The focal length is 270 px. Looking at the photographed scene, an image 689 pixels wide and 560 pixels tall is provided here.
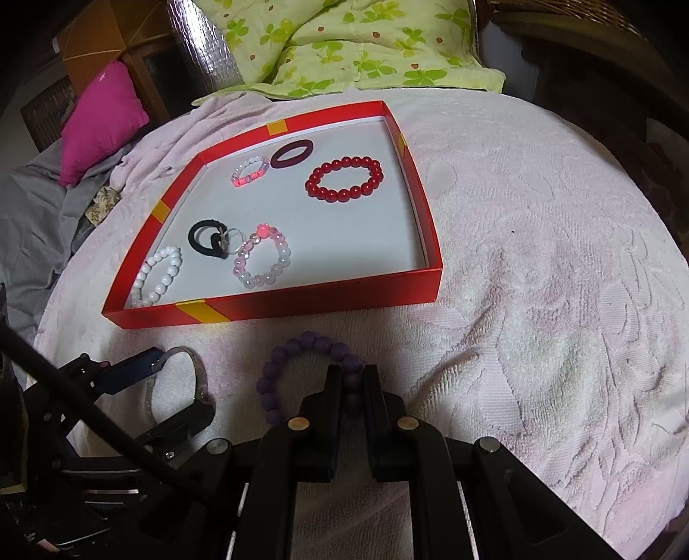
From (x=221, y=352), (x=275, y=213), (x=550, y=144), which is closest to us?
(x=221, y=352)

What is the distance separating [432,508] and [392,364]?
0.271ft

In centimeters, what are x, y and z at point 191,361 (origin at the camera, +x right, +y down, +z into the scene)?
(-10.2, 3.7, 14.8)

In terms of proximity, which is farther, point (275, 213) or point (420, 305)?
point (275, 213)

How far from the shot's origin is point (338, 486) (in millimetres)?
100

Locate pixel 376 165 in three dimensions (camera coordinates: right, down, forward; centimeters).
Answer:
(2.3, -11.7, 20.1)

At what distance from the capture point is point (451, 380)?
0.374 feet

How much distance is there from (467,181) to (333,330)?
169mm

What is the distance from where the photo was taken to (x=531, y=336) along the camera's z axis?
0.119 metres

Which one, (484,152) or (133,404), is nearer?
(133,404)

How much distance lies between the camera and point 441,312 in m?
0.136

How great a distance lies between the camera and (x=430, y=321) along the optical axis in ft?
0.442

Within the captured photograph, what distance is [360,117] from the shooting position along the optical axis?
0.264 m

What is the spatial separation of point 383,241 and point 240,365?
116 millimetres

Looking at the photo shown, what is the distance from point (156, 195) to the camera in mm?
330

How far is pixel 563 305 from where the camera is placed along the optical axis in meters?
0.125

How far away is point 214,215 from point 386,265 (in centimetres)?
17.7

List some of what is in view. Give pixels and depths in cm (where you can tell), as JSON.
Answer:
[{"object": "purple bead bracelet", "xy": [301, 344]}, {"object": "pink towel", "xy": [538, 301], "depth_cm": 13.0}]
